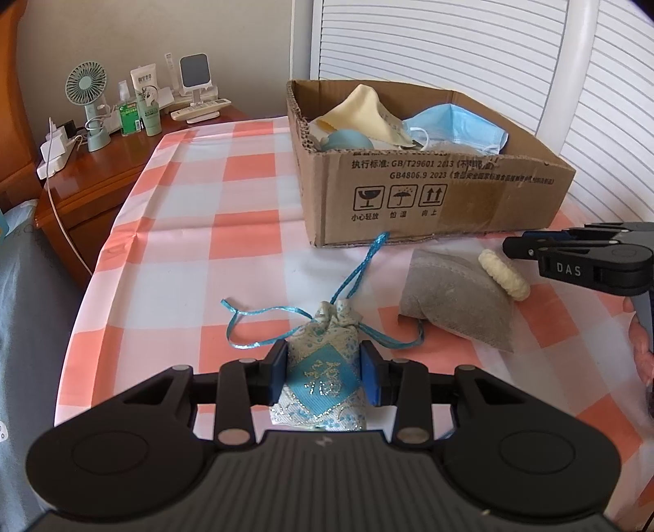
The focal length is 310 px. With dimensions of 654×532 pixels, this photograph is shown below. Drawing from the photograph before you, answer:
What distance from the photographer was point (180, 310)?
0.18 metres

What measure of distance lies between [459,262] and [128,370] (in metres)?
0.23

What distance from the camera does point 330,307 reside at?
6.37 inches

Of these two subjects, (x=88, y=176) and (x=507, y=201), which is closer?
(x=507, y=201)

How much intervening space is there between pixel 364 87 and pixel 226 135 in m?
0.19

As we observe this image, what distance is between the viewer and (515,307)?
19.4 cm

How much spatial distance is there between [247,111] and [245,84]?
0.10 m

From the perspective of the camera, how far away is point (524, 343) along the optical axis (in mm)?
173

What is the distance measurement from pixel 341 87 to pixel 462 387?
390 millimetres

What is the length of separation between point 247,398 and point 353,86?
0.40m

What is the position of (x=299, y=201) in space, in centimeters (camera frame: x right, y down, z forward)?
(-2.3, -6.5, 26.5)

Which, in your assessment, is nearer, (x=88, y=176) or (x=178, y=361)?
(x=178, y=361)

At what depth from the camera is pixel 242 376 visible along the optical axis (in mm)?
88

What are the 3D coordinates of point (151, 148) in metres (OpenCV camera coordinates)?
(-0.326, -0.237, 0.471)

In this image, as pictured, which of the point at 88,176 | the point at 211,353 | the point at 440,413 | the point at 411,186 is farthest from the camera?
the point at 88,176

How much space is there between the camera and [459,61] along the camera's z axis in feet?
1.49

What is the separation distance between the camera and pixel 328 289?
7.88 inches

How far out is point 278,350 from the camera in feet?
0.42

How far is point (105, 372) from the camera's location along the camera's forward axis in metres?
0.14

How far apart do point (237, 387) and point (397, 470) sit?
5.1cm

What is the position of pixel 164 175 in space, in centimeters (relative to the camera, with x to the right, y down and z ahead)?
(-17.7, -10.9, 29.0)

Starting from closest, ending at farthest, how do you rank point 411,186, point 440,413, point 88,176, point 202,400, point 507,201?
point 202,400 < point 440,413 < point 411,186 < point 507,201 < point 88,176

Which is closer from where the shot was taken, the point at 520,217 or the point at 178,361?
the point at 178,361
